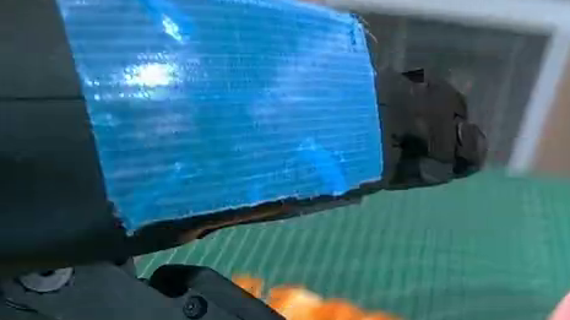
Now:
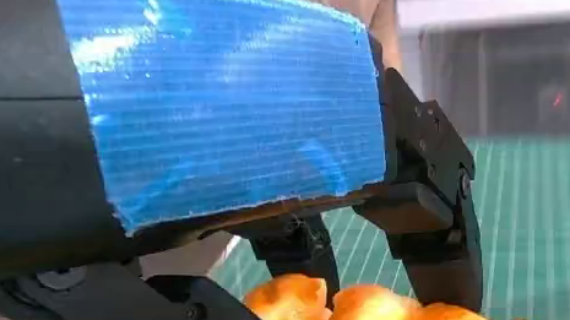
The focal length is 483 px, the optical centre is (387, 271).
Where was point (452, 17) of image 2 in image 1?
[376, 4]
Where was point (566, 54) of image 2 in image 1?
[476, 54]
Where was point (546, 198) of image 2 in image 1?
[431, 213]
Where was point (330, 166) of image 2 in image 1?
moved
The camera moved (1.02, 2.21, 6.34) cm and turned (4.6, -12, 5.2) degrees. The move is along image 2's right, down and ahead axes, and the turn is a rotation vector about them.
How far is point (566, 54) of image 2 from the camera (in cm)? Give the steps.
Same point in image 1: (476, 54)
Lens distortion: small
Without the rotation = (476, 54) rotated by (-4.6, 12, -5.2) degrees = (562, 76)
Shift in y = 76 - 54 = 22 px
Pixels from centre = 76 - 271 = -195 px
Depth = (focal length * move down - pixels from centre * move ahead) / shift = (483 * 2.21 - (-195) * 6.34) / 22 = (1067.43 - (-1236.3)) / 22 = 2303.73 / 22 = 104.7 cm
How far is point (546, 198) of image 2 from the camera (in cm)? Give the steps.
Same point in image 1: (431, 213)
Lens distortion: small
Without the rotation = (431, 213) rotated by (-4.6, 12, -5.2) degrees = (532, 242)
Shift in y = 242 - 198 = 44 px
Pixels from centre = 242 - 271 = -29 px
Depth = (focal length * move down - pixels from centre * move ahead) / shift = (483 * 2.21 - (-29) * 6.34) / 44 = (1067.43 - (-183.86)) / 44 = 1251.29 / 44 = 28.4 cm
